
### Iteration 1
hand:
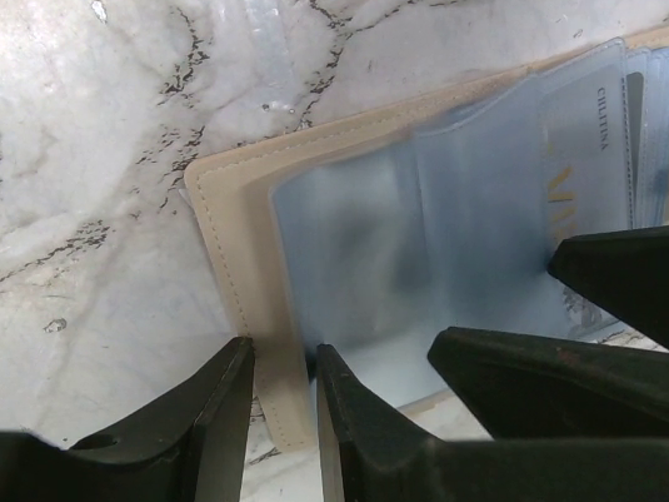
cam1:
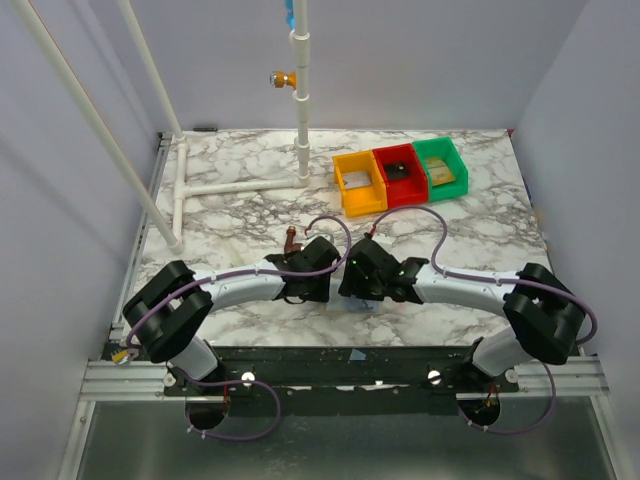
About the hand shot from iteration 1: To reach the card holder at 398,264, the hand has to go right.

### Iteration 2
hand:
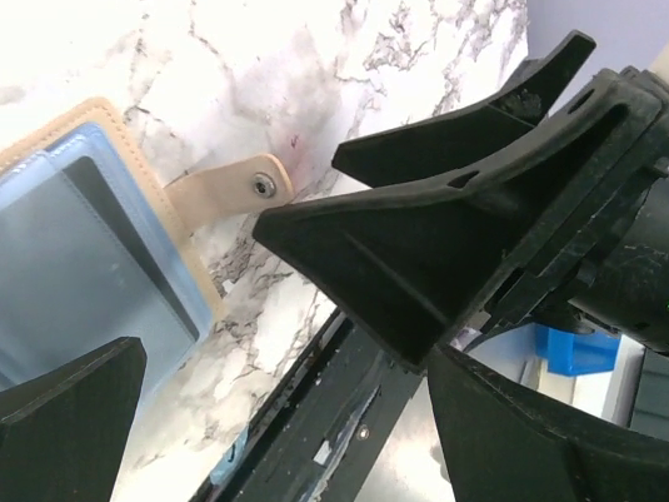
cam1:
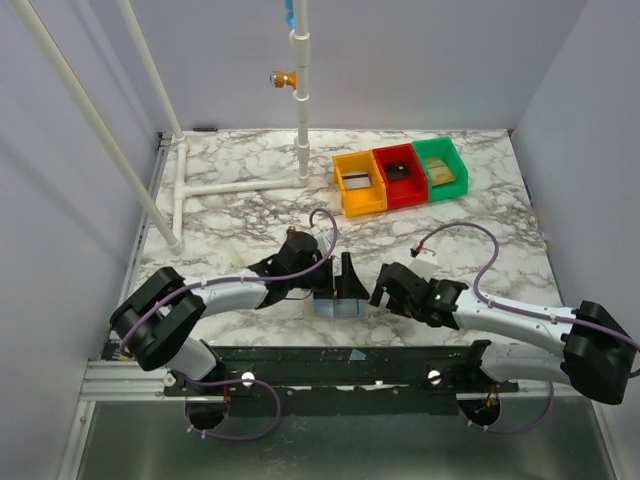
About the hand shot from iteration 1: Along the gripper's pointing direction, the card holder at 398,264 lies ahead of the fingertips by 2.1 centimeters.
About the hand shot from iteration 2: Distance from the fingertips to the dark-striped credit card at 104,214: 7.6 centimeters.
